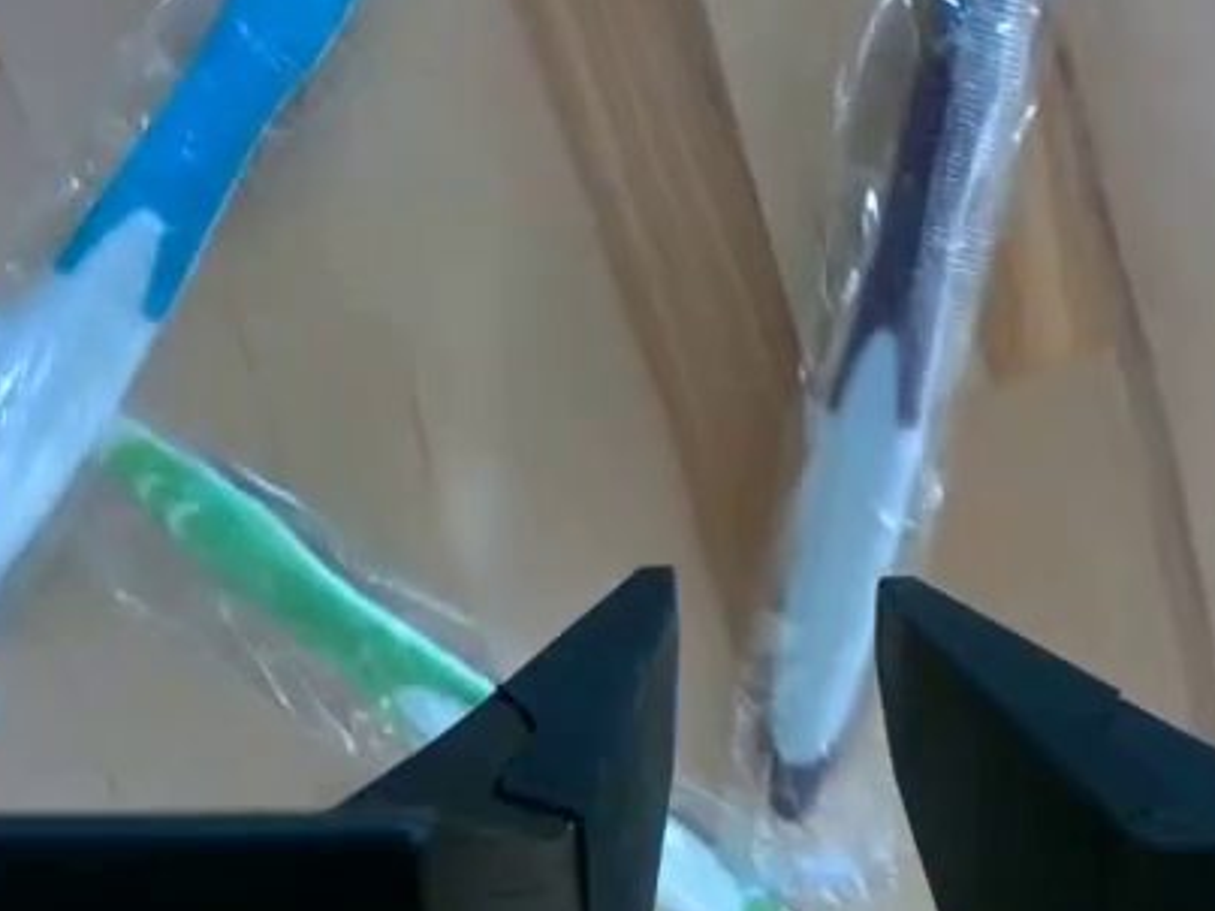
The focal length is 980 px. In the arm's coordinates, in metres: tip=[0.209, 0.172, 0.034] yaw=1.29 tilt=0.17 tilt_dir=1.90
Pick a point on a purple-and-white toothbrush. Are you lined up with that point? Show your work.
Purple-and-white toothbrush: pixel (902, 342)
Going straight down, the gripper lands at: (732, 520)
Error right in the picture ≈ 0.022 m
Error up in the picture ≈ 0.026 m
Picture right, in the arm's axes = (cos(yaw), sin(yaw)) = (cos(1.29), sin(1.29)) = (0.277, 0.961)
Picture up, in the arm's axes = (-sin(yaw), cos(yaw)) = (-0.961, 0.277)
Move = error right × picture right + error up × picture up = 0.022 × (0.277, 0.961) + 0.026 × (-0.961, 0.277) = (-0.019, 0.028) m
Target = tip + move = (0.209, 0.172) + (-0.019, 0.028) = (0.190, 0.200) m
Distance to move = √((-0.019)² + 0.028²) = 0.034 m
Lined up (within 0.02 m)? 0.034 ≥ 0.02, so no
